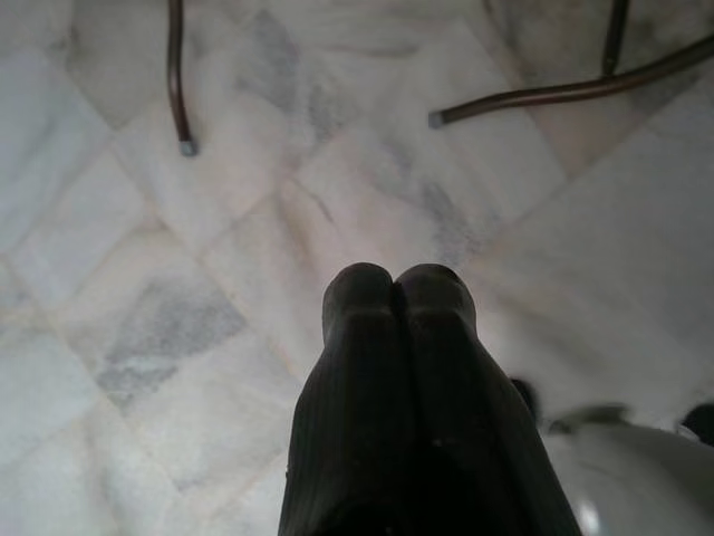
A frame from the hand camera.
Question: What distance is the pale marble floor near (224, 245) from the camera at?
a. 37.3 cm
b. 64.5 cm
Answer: b

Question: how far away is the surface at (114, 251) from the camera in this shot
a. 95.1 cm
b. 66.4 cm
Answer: b

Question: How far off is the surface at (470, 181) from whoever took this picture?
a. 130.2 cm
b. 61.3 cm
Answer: b

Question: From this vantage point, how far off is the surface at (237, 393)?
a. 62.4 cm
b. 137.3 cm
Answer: a

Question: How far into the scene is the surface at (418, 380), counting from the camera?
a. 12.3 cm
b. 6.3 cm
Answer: b

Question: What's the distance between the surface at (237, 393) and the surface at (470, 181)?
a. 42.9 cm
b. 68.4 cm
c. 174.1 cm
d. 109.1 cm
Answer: a

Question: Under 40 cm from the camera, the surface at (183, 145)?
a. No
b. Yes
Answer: a

